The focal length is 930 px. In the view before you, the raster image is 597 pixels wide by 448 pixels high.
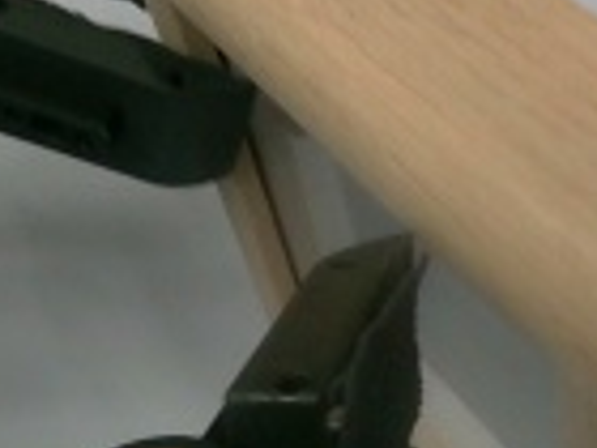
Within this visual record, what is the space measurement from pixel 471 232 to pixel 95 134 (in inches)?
3.55

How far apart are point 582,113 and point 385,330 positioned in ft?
0.089

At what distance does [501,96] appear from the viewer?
0.087 meters

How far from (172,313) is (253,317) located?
2.2 cm

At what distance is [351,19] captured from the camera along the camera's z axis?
113mm

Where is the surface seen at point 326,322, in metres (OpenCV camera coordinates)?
(0.003, 0.009, 0.083)

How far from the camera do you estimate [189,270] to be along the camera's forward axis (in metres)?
0.264

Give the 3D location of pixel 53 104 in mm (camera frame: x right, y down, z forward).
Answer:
(-36, -18, 157)

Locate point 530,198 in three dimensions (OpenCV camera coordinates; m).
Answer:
(0.020, -0.002, 0.078)

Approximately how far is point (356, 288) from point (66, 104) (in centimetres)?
8.2

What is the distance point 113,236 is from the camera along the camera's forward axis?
280mm

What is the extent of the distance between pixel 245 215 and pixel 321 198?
0.112 feet

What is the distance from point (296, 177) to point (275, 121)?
0.40 inches

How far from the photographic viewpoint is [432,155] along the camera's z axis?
0.086 m

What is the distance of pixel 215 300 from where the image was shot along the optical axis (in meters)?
0.253

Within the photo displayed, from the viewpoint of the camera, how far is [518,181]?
79 mm

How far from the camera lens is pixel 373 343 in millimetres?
81

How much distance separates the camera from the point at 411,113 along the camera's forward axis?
3.47 inches
